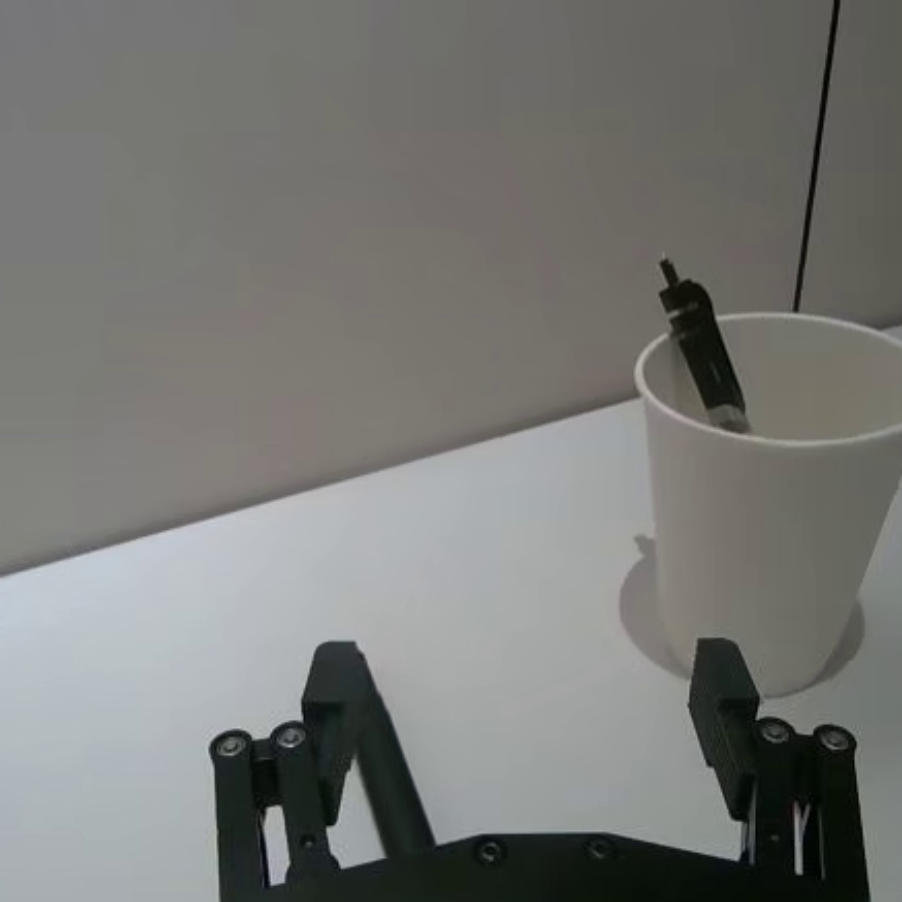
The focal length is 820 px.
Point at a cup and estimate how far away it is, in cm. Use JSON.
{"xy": [772, 510], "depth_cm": 23.3}
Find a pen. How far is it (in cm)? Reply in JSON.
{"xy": [690, 310], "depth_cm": 26.9}
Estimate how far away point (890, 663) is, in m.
0.297
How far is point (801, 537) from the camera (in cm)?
23.9
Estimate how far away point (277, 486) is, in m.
0.426
